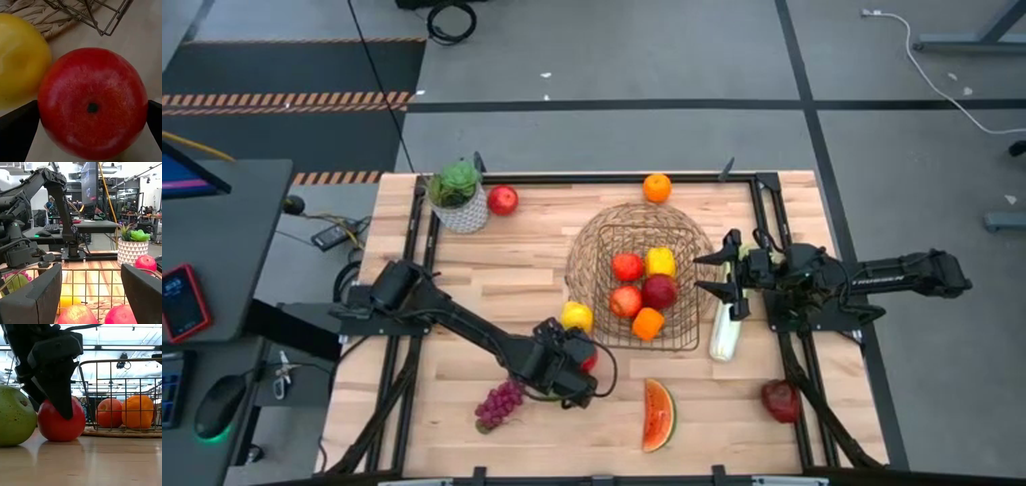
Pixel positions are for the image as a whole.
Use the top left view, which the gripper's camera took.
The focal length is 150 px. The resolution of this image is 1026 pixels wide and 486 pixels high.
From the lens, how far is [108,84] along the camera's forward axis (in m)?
0.08

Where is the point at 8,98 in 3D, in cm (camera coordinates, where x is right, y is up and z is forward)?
(-5.6, -1.4, 11.1)

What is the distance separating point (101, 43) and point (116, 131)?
0.10 m

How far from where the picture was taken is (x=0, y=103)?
0.11 metres

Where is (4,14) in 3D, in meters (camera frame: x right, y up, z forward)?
(-0.057, 0.050, 0.109)

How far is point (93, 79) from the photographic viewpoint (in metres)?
0.08

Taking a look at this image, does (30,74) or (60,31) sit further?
(60,31)

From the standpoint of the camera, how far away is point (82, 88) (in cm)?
8.0

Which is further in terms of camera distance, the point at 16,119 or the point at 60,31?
the point at 60,31

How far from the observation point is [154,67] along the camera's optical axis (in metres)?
0.15

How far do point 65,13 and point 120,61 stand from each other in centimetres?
10.1

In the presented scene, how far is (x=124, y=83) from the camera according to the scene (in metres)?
0.08

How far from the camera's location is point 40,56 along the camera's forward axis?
0.12m

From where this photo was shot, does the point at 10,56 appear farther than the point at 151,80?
No

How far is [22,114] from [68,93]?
0.03 metres

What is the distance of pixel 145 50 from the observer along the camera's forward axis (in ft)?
0.50

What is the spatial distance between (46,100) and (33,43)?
0.163ft
